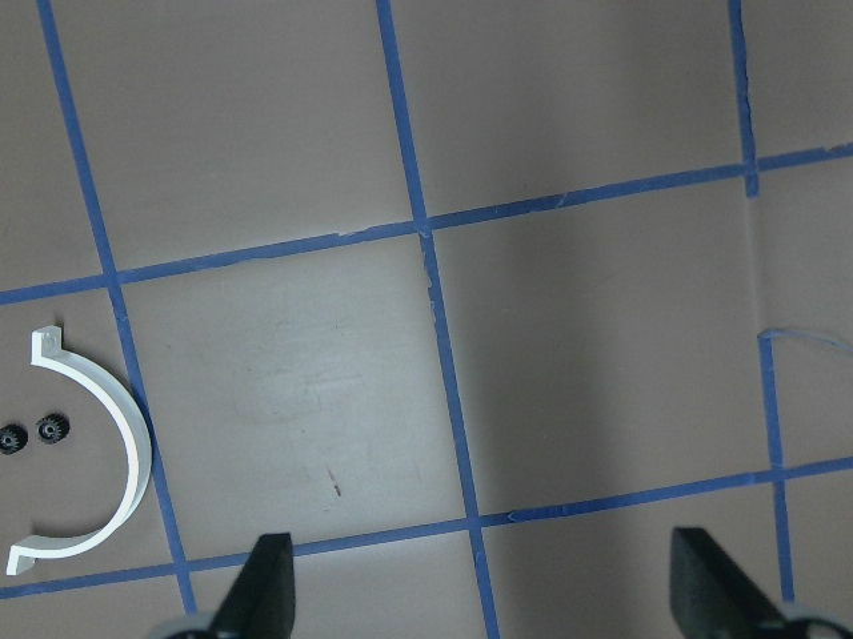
How far off are the gripper fingertips from the small black toothed gear at <55, 426>?
=> approximately 17.5 inches
